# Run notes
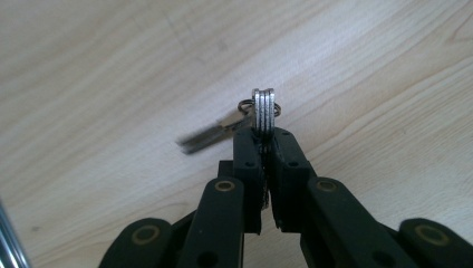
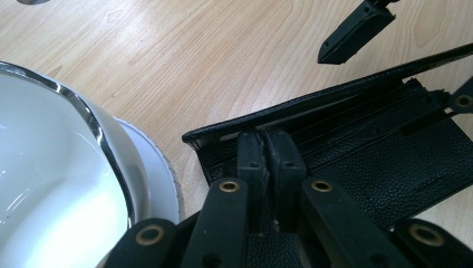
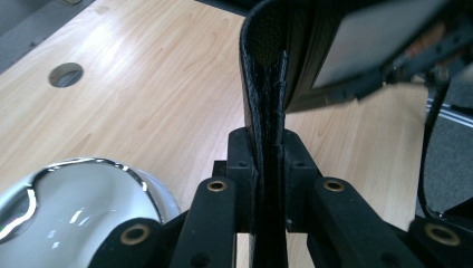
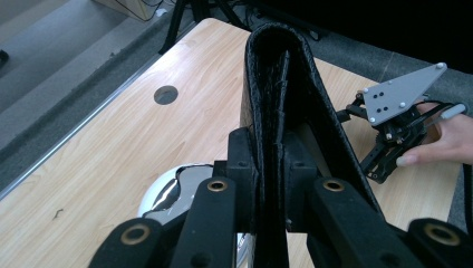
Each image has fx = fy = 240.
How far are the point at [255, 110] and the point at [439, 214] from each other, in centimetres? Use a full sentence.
In the real scene, the point at [255, 110] and the point at [439, 214] are separated by 41.0cm, point to point.

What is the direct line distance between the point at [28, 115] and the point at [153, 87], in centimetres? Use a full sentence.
The straight-line distance between the point at [28, 115] and the point at [153, 87] is 114.6cm.

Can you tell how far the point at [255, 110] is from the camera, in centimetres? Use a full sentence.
The point at [255, 110] has a depth from the camera of 9.0cm.

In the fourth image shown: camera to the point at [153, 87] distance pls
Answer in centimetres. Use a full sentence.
Relative to the camera, the point at [153, 87] sits at a depth of 49.8cm.

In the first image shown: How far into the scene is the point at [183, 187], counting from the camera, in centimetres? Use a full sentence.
Along the camera's viewing axis, the point at [183, 187] is 14.2cm out.

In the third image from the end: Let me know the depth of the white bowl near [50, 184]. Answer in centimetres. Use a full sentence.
Seen from the camera, the white bowl near [50, 184] lies at a depth of 15.4cm.

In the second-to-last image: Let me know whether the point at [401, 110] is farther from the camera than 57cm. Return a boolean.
false

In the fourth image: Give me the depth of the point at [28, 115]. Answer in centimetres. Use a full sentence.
The distance between the lens and the point at [28, 115] is 122.2cm.

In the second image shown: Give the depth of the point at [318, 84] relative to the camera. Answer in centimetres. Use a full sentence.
Measured from the camera, the point at [318, 84] is 21.2cm away.

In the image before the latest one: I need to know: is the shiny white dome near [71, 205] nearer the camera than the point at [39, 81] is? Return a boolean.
true

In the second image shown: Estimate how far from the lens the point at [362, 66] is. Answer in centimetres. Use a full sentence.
The point at [362, 66] has a depth from the camera of 22.1cm.

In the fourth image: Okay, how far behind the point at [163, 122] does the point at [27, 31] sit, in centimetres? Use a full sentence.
The point at [27, 31] is more remote from the camera than the point at [163, 122] by 108.4cm.

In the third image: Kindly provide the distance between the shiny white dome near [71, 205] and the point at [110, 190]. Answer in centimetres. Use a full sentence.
The real-world distance between the shiny white dome near [71, 205] and the point at [110, 190] is approximately 3.5cm.

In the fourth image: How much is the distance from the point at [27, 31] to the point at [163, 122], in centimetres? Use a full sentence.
The vector from the point at [27, 31] to the point at [163, 122] has a length of 173.8cm.

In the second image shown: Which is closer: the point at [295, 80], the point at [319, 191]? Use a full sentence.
Of the point at [295, 80] and the point at [319, 191], nearest the camera position is the point at [319, 191].

